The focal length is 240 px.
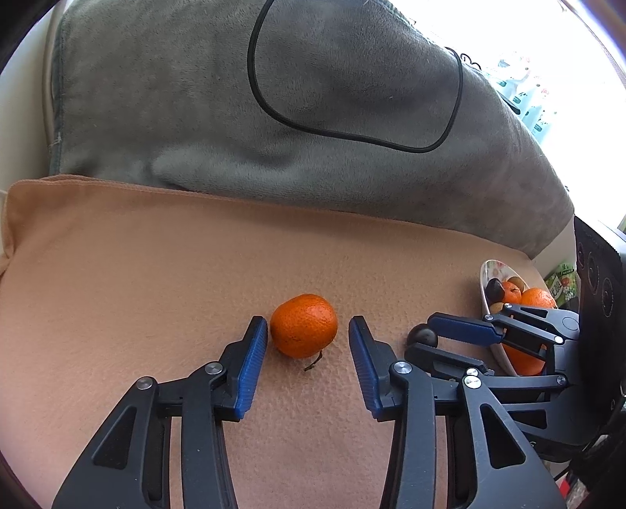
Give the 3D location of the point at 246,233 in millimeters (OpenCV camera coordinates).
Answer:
(-47, -21, 177)

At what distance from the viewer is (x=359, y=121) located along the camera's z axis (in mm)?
151

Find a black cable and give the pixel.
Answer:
[352, 136]

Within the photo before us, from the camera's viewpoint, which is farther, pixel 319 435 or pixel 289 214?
pixel 289 214

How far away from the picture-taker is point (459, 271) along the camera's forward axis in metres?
0.236

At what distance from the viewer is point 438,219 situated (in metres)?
0.236

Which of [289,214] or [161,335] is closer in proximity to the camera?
[161,335]

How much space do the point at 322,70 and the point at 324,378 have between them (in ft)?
0.615

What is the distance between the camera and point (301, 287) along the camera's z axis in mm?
163

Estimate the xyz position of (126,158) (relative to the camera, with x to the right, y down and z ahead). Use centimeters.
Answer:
(-15.3, -8.5, 14.6)

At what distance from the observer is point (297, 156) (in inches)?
6.61

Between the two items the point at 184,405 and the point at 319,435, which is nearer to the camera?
the point at 184,405

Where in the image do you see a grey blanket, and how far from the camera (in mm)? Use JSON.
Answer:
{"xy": [222, 143], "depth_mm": 158}

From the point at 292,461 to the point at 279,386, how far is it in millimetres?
43

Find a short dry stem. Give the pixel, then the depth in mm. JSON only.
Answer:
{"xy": [314, 363], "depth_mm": 126}

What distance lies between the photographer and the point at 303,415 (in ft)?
0.359

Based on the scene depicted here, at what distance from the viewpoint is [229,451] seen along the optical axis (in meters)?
0.085

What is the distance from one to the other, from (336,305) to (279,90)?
0.149 m

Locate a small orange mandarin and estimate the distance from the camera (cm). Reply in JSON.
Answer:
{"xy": [303, 325], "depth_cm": 11.4}

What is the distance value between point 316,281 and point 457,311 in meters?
0.144

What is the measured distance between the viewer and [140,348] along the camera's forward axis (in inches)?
3.99
